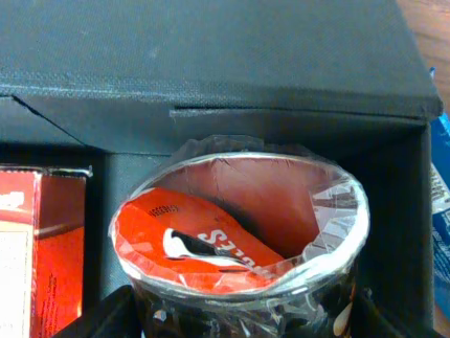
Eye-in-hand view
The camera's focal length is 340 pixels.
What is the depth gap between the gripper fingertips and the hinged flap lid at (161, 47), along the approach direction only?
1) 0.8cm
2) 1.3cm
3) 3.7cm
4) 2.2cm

3

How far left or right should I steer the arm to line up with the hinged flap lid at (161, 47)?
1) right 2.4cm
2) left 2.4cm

2

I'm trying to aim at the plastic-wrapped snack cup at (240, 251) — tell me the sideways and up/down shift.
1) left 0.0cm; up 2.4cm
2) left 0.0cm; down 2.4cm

1

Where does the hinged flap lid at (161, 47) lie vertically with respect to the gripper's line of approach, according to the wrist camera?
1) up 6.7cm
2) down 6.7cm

1

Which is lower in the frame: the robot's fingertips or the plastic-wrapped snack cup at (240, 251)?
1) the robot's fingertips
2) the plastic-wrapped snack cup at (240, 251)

1

